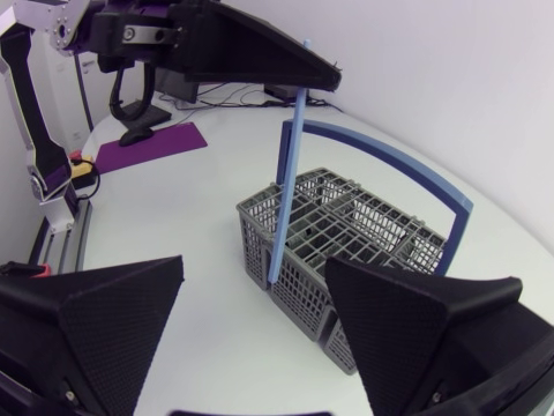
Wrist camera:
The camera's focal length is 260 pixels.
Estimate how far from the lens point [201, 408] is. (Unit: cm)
That's 21.2cm.
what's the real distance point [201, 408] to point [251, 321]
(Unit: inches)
I'd say 5.0in.
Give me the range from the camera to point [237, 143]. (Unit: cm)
Maybe 72.7cm.
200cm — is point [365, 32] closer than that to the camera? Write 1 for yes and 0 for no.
1
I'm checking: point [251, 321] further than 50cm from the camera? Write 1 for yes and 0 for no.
0
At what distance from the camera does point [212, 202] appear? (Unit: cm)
The camera is 50.2cm from point [212, 202].
